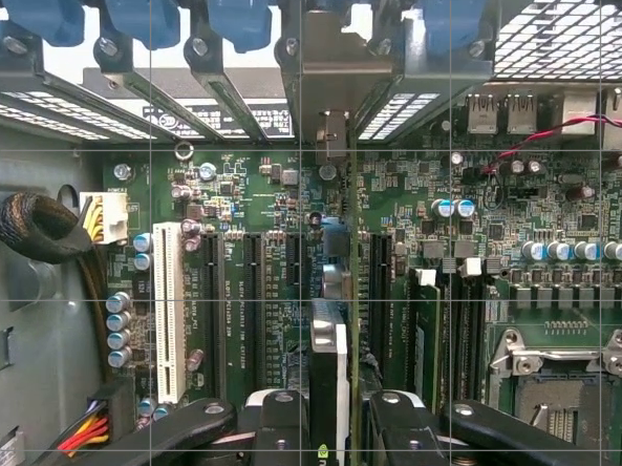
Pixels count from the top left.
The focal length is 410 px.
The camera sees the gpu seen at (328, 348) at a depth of 121 millimetres.
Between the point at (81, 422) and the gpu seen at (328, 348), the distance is 128 millimetres.
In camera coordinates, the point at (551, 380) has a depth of 207 millimetres.
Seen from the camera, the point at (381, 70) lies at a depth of 92 millimetres.
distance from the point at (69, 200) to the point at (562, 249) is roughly 234 millimetres
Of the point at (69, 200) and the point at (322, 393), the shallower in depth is the point at (322, 393).
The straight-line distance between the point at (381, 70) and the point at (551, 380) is 192 millimetres.
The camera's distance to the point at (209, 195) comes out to 202 millimetres.
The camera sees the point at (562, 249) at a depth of 199 millimetres.
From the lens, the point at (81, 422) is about 176 millimetres away.
